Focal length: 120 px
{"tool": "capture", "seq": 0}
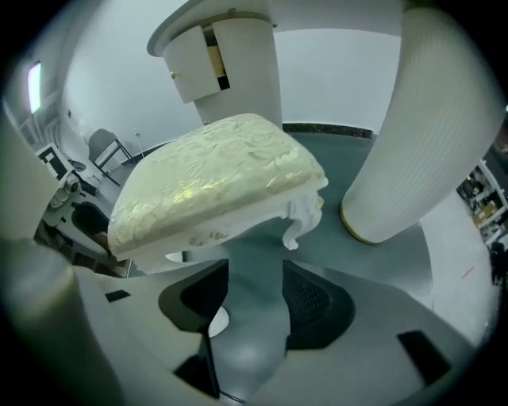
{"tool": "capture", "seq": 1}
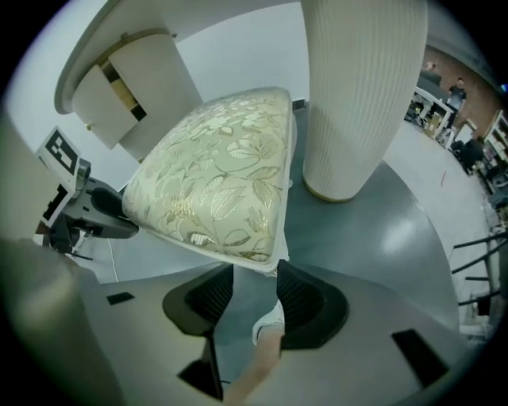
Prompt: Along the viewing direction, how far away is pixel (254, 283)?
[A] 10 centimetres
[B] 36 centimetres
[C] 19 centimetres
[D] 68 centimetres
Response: [B]

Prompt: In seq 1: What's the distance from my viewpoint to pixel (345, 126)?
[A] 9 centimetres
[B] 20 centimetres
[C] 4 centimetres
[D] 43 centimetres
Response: [B]

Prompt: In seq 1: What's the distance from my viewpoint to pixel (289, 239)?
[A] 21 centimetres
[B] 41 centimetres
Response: [B]

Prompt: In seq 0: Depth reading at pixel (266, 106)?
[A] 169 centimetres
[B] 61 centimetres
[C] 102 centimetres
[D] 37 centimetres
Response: [D]

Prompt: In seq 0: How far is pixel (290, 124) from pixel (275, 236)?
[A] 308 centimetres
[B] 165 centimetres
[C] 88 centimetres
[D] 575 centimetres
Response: [C]

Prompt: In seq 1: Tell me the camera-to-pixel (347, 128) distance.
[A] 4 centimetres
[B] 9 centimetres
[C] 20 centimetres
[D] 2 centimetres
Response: [C]

